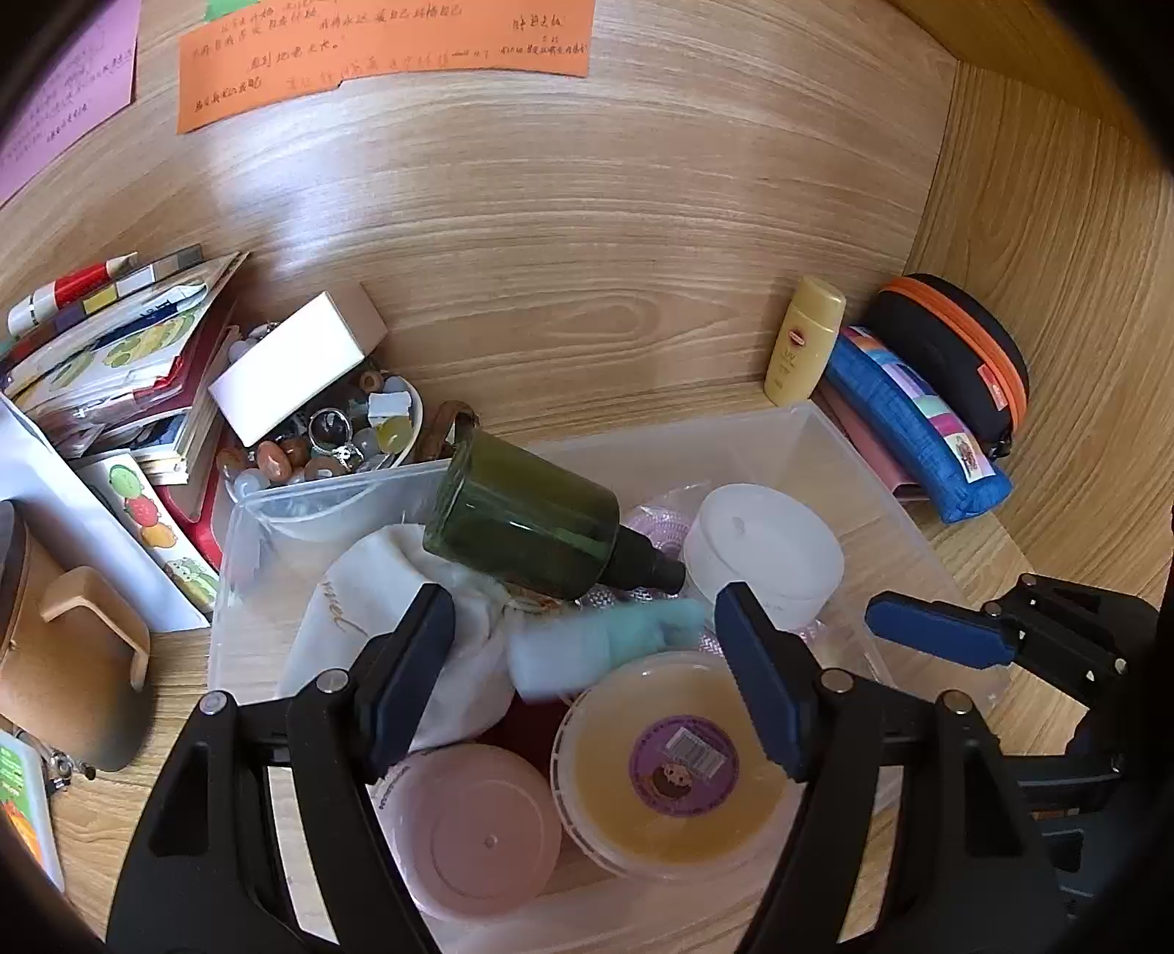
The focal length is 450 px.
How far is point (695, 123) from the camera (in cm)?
19.0
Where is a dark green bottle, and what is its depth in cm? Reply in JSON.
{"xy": [529, 522], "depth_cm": 12.7}
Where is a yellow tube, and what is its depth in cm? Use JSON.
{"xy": [800, 342], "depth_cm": 28.2}
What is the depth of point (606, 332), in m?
0.275
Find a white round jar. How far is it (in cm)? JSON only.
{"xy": [764, 544], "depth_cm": 15.9}
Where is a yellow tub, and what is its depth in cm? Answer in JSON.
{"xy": [676, 764], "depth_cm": 9.6}
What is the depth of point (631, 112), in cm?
17.9
